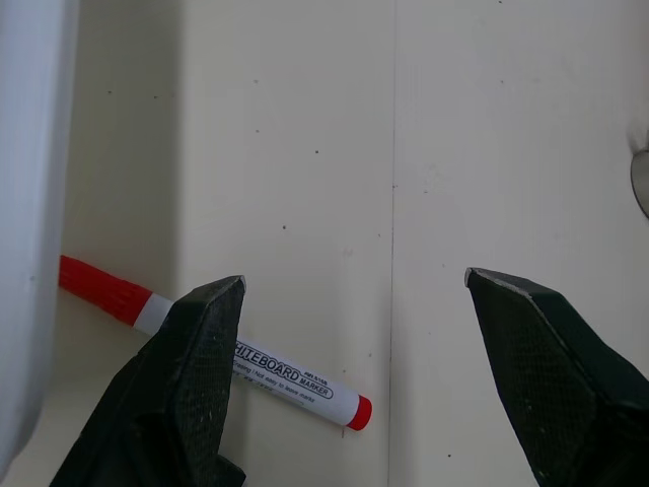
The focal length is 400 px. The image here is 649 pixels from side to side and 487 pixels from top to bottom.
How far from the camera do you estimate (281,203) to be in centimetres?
17.2

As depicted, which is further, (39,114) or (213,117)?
(213,117)

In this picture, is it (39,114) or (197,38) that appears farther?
(197,38)

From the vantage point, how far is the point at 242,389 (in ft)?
0.48

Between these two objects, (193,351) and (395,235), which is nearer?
(193,351)

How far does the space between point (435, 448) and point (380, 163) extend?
14.1 centimetres

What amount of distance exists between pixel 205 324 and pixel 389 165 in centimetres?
15.8

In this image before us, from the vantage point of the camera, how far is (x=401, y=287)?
0.642ft

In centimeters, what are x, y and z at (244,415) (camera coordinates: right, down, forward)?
(-2.7, 6.3, 14.6)

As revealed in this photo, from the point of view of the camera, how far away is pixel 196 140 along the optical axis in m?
0.16

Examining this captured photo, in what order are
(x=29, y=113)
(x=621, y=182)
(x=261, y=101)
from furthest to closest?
1. (x=621, y=182)
2. (x=261, y=101)
3. (x=29, y=113)

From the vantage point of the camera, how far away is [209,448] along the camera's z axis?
2.86 inches

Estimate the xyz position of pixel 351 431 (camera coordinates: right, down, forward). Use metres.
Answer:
(0.013, 0.079, 0.167)

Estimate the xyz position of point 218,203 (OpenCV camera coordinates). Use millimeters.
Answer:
(-39, -15, 156)

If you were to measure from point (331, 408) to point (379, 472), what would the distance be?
0.144 ft

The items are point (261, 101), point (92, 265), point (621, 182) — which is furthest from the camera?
point (621, 182)

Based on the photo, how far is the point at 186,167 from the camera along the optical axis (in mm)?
153

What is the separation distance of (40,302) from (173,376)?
25 mm

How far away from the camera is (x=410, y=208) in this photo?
8.23 inches

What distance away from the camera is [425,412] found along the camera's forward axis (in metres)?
0.19

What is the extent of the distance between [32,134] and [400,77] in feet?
0.67

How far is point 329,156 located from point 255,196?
4.6 centimetres

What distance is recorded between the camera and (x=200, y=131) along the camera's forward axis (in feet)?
0.52
